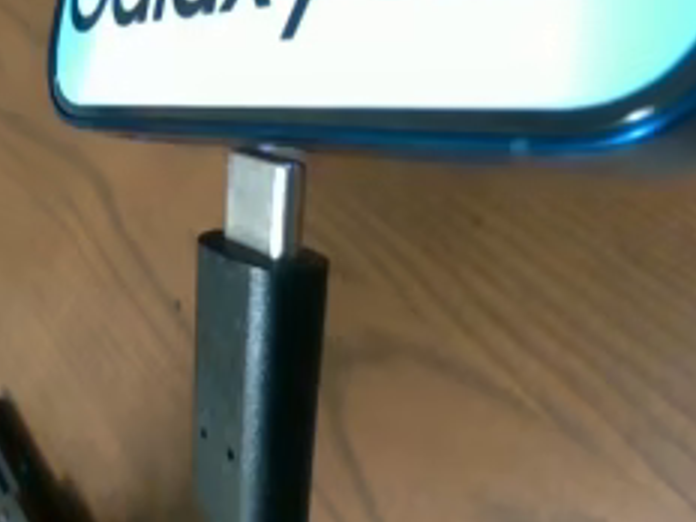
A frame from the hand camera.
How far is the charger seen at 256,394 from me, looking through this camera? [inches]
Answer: 3 inches
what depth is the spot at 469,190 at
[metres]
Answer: 0.37 metres
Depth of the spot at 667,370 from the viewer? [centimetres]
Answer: 30 centimetres
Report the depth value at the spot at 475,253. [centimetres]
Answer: 36 centimetres
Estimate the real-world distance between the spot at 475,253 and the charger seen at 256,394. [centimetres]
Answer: 28 centimetres
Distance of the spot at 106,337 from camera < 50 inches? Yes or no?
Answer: Yes
